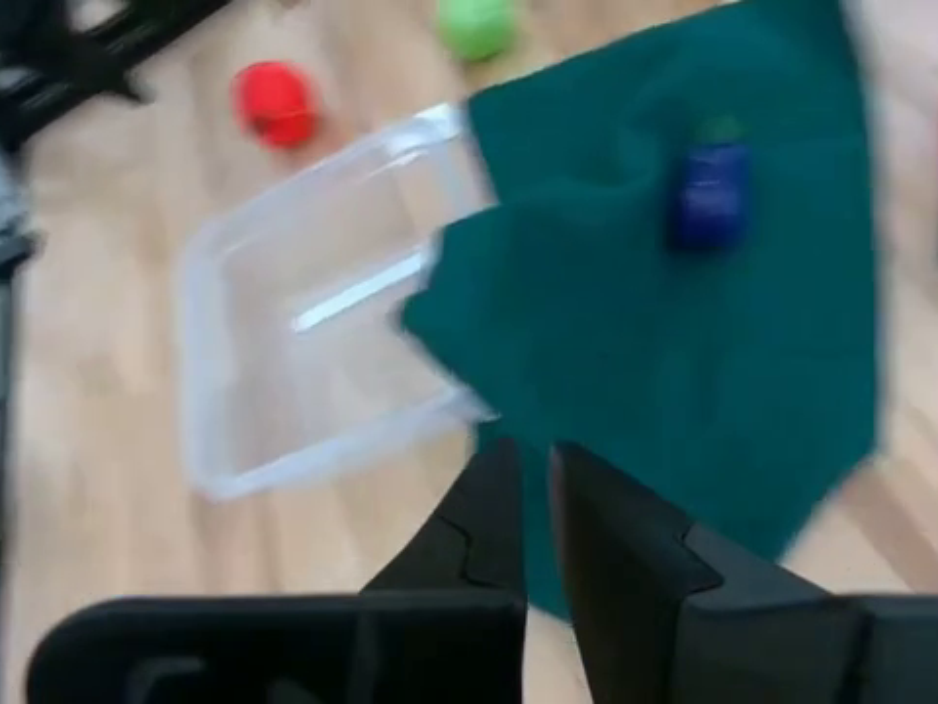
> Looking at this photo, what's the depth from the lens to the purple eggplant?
about 29.4 centimetres
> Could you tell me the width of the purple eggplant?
about 3.2 centimetres
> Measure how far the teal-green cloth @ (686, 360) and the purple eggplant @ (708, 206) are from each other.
about 7.2 centimetres
